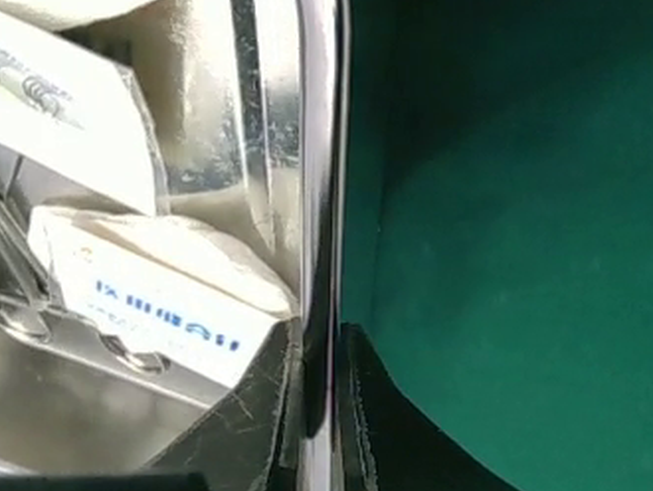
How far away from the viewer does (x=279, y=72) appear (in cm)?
13.3

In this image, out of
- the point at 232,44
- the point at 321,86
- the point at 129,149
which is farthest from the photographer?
the point at 129,149

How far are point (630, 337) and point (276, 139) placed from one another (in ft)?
0.298

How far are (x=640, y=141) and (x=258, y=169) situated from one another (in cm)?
7.0

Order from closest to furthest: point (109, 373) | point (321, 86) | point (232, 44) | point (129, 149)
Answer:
point (321, 86) → point (232, 44) → point (129, 149) → point (109, 373)

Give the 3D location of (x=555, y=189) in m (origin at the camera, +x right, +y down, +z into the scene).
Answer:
(0.043, -0.011, 0.146)

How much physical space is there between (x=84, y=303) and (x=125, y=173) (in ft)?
0.194

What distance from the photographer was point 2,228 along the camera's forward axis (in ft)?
0.663

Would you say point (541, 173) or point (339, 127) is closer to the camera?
point (339, 127)

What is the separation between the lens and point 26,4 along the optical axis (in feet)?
0.457

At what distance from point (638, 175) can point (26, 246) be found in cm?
15.0

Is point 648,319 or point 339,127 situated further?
point 648,319

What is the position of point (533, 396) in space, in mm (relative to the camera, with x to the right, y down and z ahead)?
(54, 40, 204)

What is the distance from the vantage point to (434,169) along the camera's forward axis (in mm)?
152

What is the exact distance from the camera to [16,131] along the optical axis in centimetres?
16.8

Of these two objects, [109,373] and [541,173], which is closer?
[541,173]

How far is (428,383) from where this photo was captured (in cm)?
21.6

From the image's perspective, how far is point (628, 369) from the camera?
7.16 inches

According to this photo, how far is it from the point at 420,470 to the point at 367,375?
0.034 metres

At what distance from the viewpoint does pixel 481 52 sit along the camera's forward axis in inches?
5.03

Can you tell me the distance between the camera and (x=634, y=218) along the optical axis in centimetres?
14.5

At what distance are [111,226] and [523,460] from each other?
0.457ft

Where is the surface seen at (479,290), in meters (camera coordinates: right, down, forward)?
(0.035, 0.010, 0.177)
